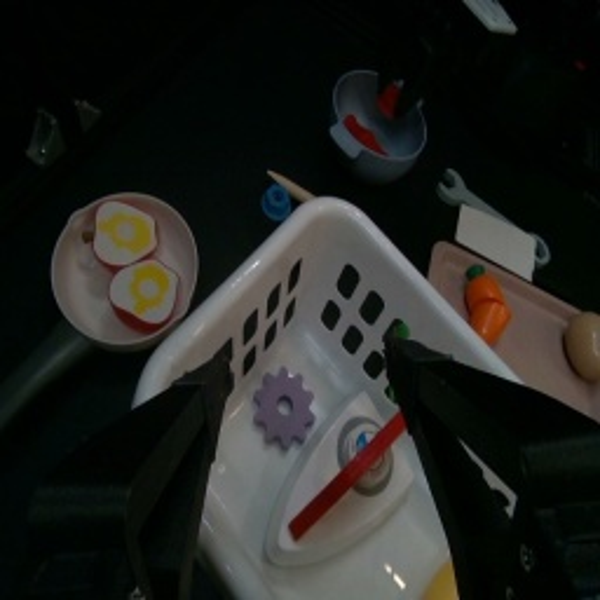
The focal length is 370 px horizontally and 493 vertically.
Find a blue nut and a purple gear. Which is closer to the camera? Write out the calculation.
Blue nut: at (275, 200), depth ≈ 39.6 cm
Purple gear: at (282, 390), depth ≈ 30.5 cm
Compare the depths: 30.5 < 39.6
Answer: purple gear
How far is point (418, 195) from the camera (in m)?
0.445
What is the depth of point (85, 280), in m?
0.323
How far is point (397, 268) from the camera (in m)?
0.248
